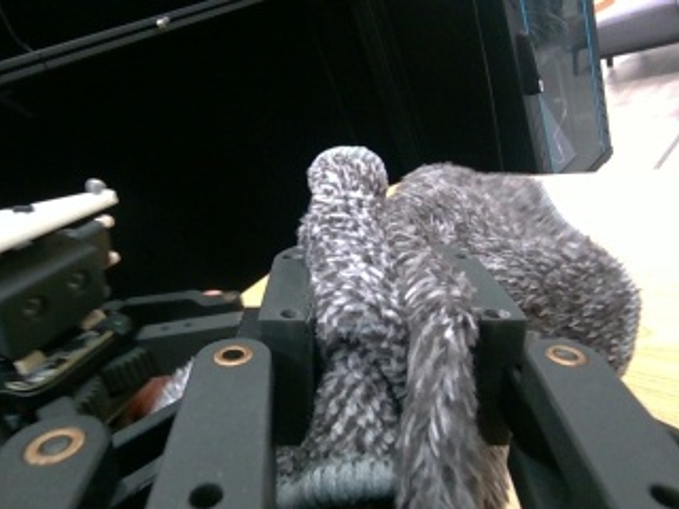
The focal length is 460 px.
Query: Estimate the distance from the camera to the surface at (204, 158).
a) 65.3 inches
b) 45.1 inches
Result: b) 45.1 inches
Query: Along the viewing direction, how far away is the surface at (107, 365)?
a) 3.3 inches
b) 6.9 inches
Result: b) 6.9 inches
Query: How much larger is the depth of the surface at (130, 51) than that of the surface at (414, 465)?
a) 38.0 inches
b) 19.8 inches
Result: a) 38.0 inches
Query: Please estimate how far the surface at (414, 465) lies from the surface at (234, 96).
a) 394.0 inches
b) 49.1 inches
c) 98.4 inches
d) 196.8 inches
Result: b) 49.1 inches
